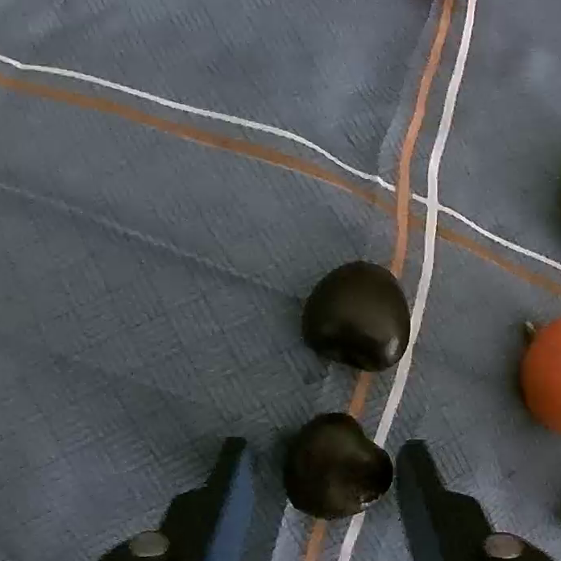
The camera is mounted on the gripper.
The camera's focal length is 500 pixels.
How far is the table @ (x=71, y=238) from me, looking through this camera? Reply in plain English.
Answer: 11.6cm.
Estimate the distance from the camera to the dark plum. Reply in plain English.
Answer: The dark plum sits about 11.1cm away.
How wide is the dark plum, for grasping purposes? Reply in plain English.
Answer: Probably around 2.4cm.
